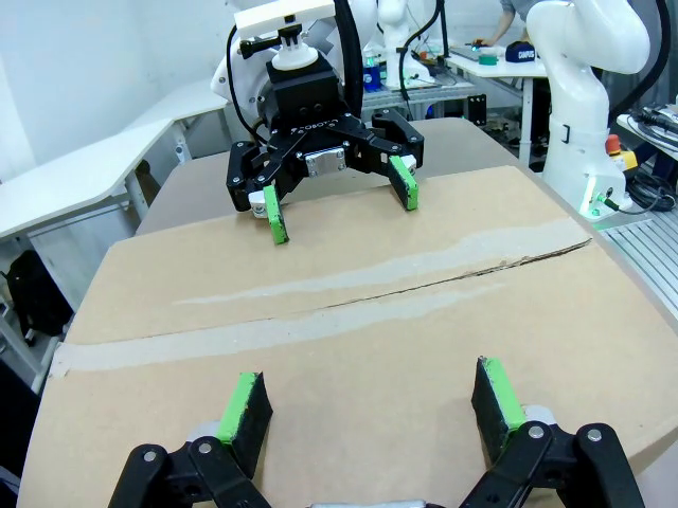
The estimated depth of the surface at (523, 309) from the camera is 17.3 cm.
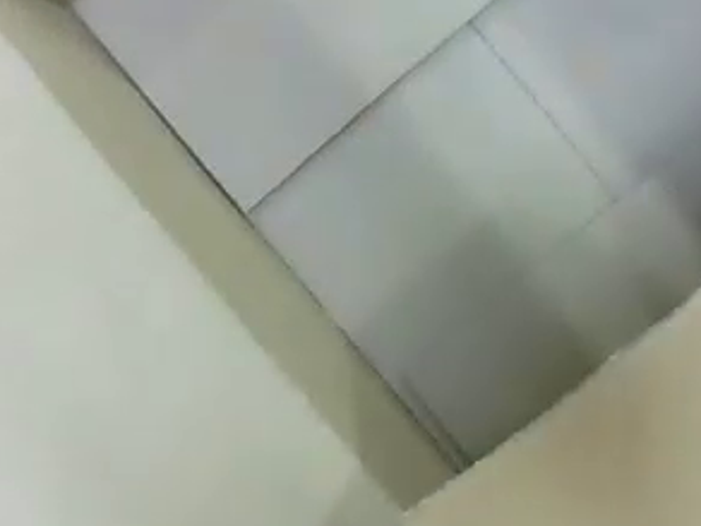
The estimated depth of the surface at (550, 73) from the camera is 34.2 cm.
